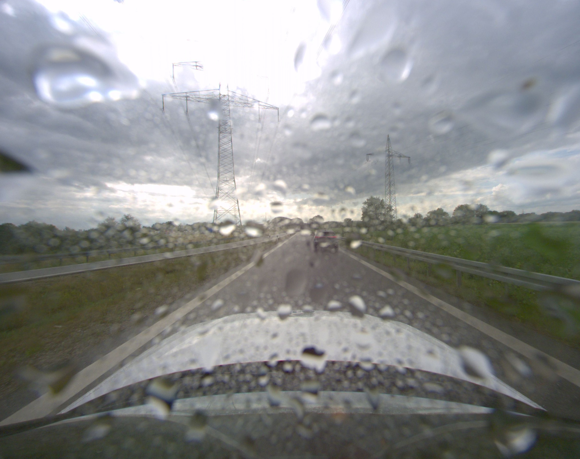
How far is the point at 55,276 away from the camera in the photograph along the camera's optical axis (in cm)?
771

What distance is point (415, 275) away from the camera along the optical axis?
6978mm

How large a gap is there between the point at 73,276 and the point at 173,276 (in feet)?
11.9

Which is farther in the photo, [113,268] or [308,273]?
[113,268]

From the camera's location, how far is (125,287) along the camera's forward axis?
716cm

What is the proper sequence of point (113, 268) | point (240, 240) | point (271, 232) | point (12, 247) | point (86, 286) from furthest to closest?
point (12, 247), point (240, 240), point (271, 232), point (113, 268), point (86, 286)

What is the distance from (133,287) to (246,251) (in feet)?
30.9

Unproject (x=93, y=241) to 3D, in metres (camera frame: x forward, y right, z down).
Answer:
(59.42, -54.98, 3.44)

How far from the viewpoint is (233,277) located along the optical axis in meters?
7.05

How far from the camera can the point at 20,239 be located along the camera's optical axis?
183 feet

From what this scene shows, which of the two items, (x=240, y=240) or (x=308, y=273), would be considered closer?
(x=308, y=273)

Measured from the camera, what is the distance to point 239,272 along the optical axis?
310 inches

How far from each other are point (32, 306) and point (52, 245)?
254ft

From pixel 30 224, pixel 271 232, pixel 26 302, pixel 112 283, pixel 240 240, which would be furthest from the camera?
pixel 30 224

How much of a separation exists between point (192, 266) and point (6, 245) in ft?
262

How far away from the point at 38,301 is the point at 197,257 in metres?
7.31

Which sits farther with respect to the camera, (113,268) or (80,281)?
(113,268)

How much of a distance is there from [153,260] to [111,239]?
58031mm

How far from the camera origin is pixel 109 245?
5546 cm

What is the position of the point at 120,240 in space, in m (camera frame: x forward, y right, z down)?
(56.12, -44.83, 3.06)

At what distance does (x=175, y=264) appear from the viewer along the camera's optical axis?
34.9 ft

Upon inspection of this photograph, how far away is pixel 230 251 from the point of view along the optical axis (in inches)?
641

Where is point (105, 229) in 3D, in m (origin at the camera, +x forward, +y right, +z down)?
(60.92, -52.93, 0.44)
